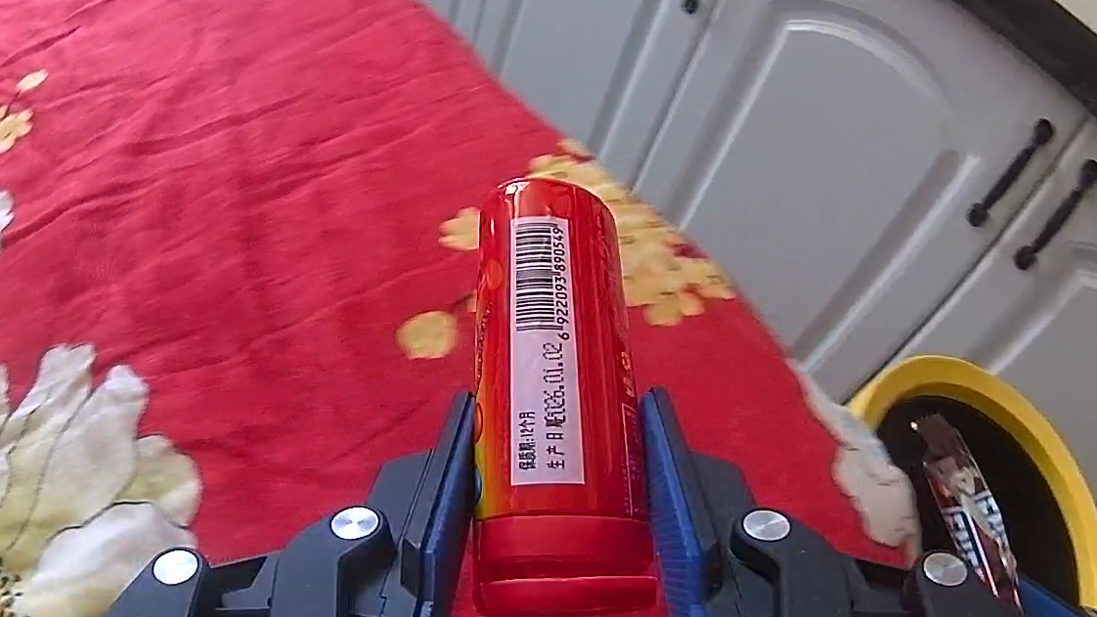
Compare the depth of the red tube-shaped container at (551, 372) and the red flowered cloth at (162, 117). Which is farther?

The red flowered cloth.

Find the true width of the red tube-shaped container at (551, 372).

Approx. 3.0 centimetres.

